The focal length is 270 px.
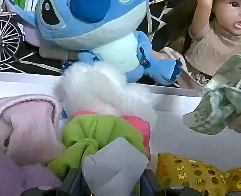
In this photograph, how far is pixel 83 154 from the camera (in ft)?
0.572

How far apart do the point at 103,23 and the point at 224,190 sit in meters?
0.222

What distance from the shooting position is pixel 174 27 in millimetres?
440

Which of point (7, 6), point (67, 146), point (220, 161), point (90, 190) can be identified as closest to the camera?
point (90, 190)

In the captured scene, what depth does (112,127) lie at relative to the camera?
0.200m

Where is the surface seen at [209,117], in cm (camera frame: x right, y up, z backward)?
(7.3, -1.5, -21.5)

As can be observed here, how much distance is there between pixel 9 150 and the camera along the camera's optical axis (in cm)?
16.4

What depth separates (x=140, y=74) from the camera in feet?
1.217

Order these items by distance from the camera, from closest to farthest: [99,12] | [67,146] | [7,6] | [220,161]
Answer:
1. [67,146]
2. [220,161]
3. [99,12]
4. [7,6]

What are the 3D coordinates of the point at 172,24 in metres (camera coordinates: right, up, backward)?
(0.087, 0.123, -0.439)

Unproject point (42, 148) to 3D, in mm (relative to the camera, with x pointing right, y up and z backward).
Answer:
(-53, -34, -177)

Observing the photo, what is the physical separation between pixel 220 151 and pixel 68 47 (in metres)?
0.225

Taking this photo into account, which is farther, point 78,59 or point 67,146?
point 78,59

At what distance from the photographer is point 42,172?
163 millimetres

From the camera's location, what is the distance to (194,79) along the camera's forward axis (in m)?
0.405

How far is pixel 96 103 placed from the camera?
220mm

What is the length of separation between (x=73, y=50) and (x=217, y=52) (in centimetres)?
21.7

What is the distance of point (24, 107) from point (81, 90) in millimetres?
50

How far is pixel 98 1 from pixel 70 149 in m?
0.185

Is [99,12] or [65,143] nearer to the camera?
[65,143]

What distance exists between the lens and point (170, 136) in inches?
11.49

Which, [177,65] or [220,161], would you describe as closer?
[220,161]

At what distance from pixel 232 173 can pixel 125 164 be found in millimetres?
124
